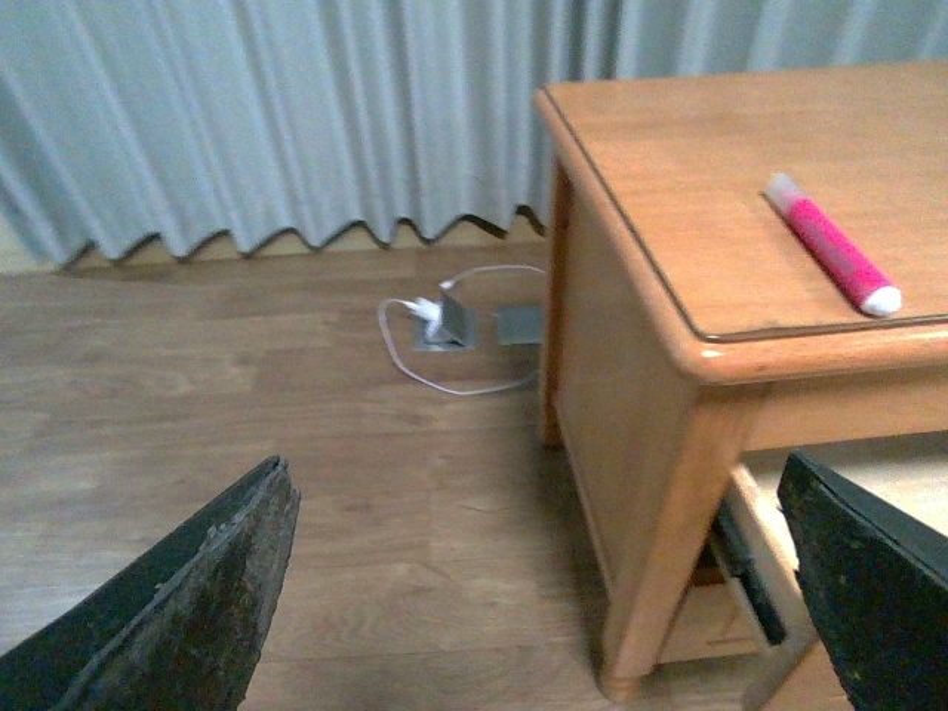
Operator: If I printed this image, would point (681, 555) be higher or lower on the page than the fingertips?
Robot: lower
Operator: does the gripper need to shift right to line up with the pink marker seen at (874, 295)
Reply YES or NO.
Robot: YES
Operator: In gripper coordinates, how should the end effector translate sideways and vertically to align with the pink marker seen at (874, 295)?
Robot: right by 18.3 cm / down by 4.6 cm
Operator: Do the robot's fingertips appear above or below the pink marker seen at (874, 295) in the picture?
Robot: below
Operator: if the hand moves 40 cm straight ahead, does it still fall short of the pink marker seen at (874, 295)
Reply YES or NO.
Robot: NO
